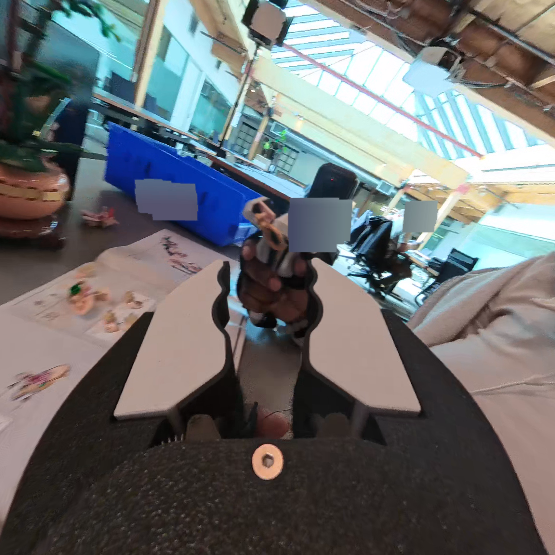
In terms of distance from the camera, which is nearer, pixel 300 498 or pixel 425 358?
pixel 300 498

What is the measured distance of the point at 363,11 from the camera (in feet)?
10.88

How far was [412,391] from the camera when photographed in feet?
0.22

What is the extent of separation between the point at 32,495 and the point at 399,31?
15.338 ft

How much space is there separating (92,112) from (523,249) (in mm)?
6513

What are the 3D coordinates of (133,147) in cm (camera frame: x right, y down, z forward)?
(-25.1, -22.5, 44.7)

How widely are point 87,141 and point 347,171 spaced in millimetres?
849

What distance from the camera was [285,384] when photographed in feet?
0.81

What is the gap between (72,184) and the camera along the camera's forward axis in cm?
35.1

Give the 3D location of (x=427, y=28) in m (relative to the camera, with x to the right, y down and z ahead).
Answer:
(1.813, -3.024, 3.302)

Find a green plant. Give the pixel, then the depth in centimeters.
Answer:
(19,154), 19.8 centimeters

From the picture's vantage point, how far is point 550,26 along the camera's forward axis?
2.86m

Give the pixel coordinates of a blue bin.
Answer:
(172, 177)

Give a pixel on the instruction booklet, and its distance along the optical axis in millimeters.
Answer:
[6, 336], 159 millimeters

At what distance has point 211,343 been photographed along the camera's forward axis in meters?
0.08

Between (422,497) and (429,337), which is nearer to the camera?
(422,497)

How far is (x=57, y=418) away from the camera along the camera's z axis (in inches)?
2.32

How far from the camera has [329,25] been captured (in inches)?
175.03

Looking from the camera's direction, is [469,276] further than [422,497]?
Yes

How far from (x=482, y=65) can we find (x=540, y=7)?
0.58 metres
